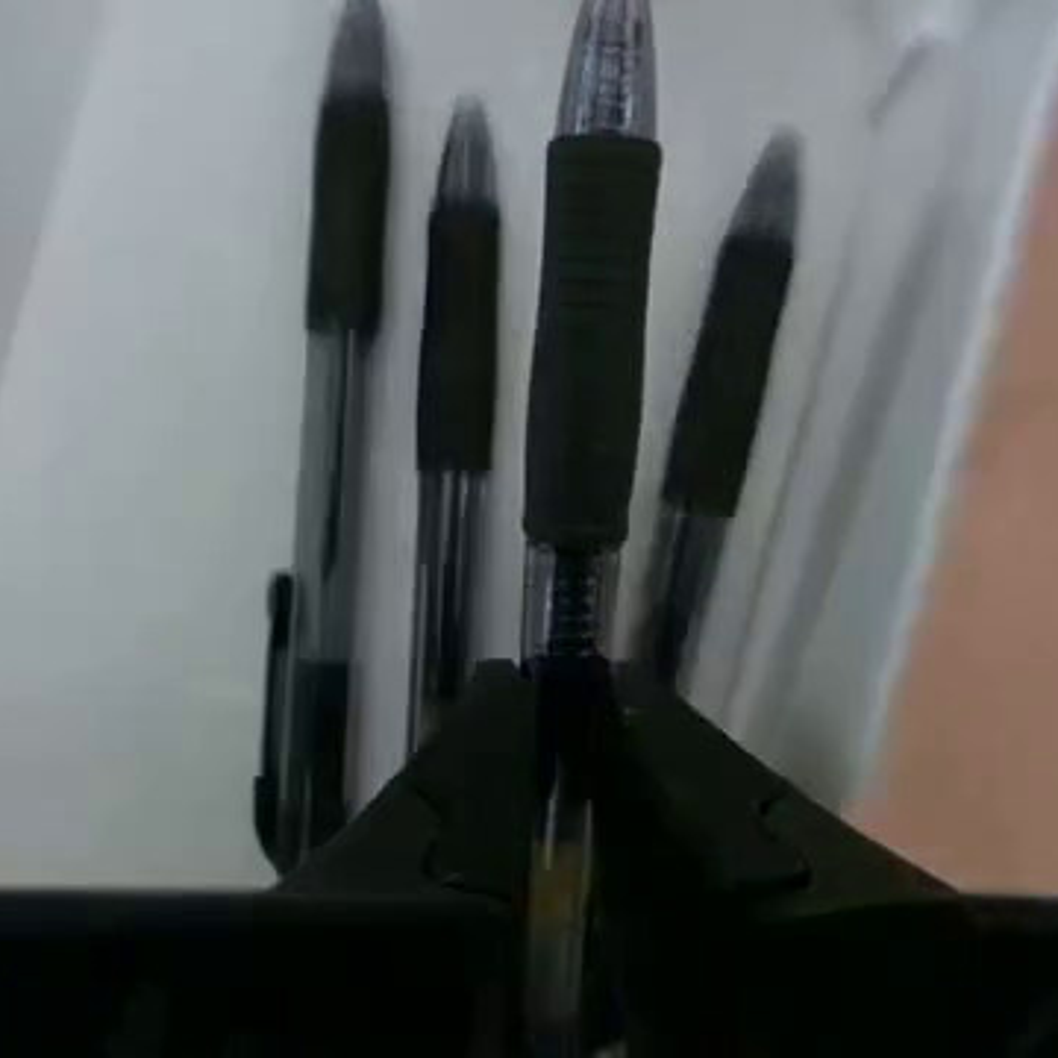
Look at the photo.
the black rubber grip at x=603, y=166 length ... 4cm
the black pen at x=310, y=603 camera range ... 15cm
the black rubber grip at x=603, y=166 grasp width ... 1cm
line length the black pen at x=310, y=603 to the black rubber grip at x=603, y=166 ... 8cm
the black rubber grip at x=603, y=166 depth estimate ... 9cm
